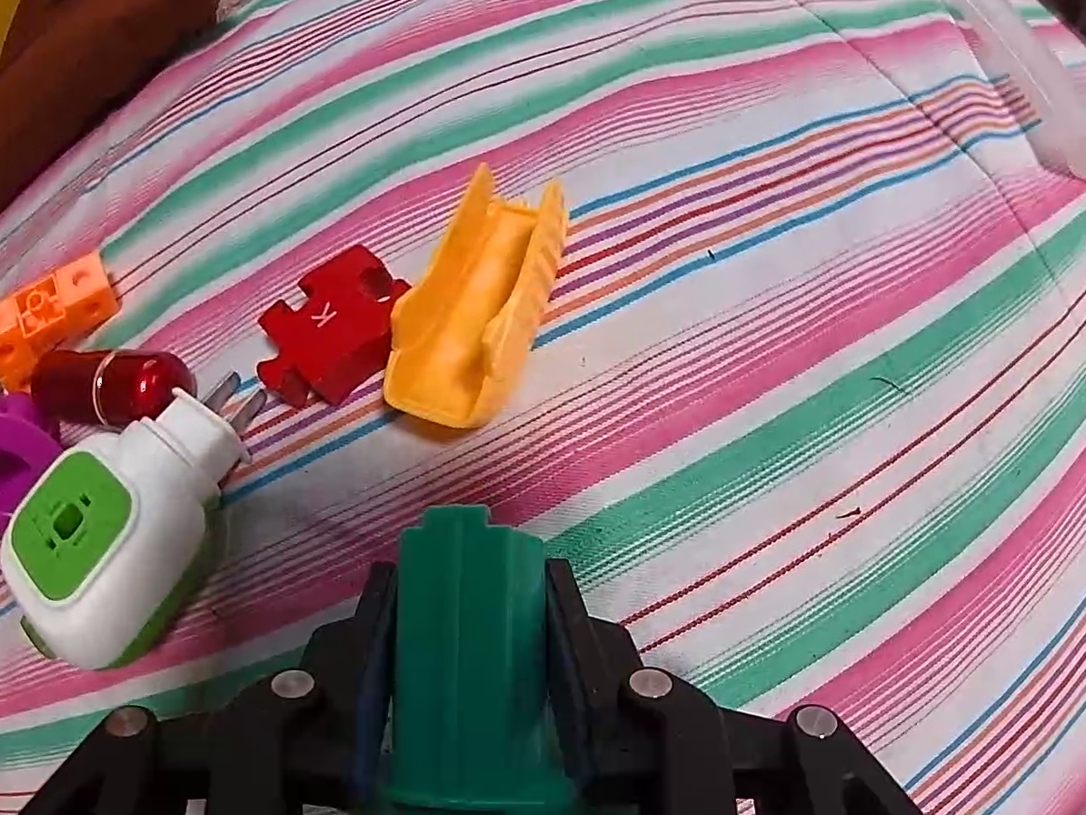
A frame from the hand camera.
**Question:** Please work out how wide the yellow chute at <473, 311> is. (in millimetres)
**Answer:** 32

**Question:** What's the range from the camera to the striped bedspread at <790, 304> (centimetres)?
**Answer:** 13.0

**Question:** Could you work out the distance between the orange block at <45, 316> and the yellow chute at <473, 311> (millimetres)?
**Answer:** 157

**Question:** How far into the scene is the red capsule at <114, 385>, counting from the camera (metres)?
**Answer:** 0.144

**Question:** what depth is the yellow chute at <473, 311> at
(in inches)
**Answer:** 5.7

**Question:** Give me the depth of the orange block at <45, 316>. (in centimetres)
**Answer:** 15.9

